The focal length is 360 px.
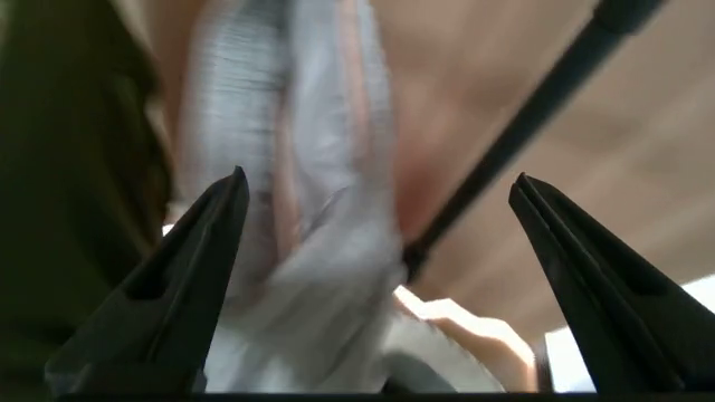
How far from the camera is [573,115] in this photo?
557 millimetres

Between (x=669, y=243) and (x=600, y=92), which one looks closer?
(x=600, y=92)

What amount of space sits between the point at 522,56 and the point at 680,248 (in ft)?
2.03

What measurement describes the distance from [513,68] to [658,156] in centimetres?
33.5

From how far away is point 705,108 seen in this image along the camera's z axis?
0.52 metres

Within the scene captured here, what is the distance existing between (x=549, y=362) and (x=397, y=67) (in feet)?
3.33

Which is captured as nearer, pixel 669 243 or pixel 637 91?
pixel 637 91

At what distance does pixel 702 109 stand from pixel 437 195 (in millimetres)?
434

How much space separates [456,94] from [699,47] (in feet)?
0.98

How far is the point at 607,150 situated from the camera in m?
0.61

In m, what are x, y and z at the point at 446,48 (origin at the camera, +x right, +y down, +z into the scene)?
(0.127, -0.209, 0.489)

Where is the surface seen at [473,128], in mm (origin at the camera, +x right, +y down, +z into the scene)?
(201, -123, 605)

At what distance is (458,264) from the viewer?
1.00 metres

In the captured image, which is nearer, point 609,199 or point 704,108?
point 704,108

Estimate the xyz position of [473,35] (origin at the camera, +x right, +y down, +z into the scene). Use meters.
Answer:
(0.156, -0.218, 0.467)

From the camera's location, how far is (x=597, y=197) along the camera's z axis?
0.71 metres

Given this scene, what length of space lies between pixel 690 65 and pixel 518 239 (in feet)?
1.55

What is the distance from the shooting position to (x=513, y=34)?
0.46 meters

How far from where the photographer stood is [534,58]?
48.3 cm

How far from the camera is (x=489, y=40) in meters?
0.47

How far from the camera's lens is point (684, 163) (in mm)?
613
